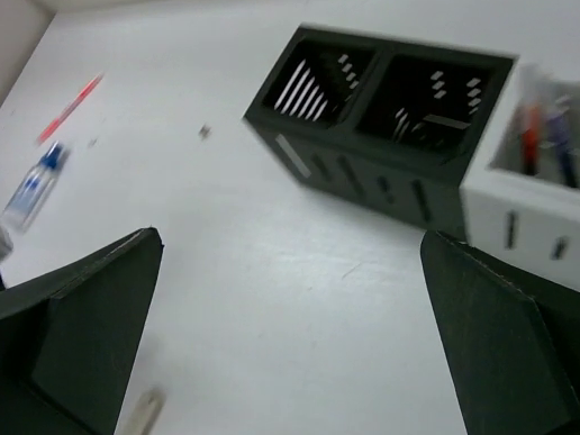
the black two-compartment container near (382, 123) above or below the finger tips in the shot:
above
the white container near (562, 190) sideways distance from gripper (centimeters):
right: 15.8
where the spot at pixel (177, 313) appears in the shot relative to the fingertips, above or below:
below
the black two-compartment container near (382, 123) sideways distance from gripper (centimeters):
right: 7.6
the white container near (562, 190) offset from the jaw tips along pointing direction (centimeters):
8.0
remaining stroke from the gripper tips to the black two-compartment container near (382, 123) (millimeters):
192
